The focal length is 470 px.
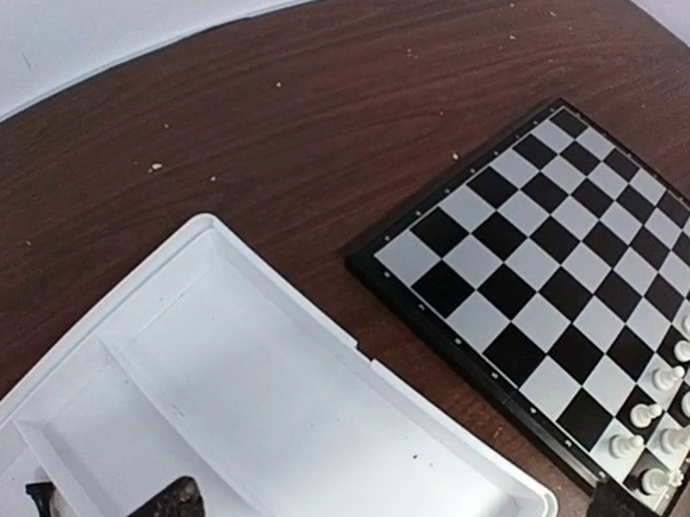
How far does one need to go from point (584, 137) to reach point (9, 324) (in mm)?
510

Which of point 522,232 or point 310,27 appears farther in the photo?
point 310,27

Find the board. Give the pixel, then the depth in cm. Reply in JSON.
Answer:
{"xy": [547, 248], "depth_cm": 32.2}

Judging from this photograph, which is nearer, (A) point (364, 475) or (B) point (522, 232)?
(A) point (364, 475)

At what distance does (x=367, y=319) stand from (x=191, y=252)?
0.12 m

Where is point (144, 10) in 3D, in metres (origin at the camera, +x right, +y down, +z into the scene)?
(-0.224, -0.269, 0.439)

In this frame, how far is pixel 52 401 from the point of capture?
0.843 ft

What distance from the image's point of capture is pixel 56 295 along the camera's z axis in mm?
312

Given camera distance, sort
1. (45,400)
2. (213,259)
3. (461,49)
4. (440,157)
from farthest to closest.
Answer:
(461,49)
(440,157)
(213,259)
(45,400)

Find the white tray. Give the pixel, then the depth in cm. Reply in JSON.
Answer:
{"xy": [283, 396], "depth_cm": 28.0}

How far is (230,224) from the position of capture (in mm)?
345

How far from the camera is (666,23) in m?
0.60

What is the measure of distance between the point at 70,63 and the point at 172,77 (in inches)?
5.37

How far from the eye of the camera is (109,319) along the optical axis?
0.875 ft

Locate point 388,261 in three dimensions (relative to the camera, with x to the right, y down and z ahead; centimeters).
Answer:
(2.9, 0.2, 31.3)

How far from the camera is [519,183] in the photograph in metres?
0.35

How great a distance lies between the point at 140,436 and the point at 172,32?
1.411 ft

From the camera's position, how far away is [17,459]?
241 millimetres

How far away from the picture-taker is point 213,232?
297 mm
